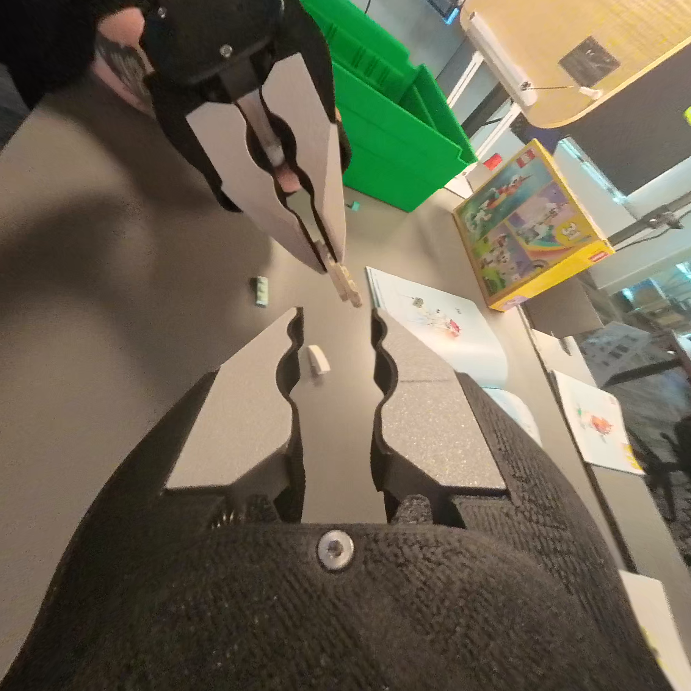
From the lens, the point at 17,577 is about 0.12 metres away.
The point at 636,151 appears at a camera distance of 1.58 metres.
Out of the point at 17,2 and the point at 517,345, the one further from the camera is the point at 517,345.
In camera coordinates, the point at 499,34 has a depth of 0.49 metres.
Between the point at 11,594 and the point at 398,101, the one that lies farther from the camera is the point at 398,101.
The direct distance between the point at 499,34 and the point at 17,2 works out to 0.61 metres.
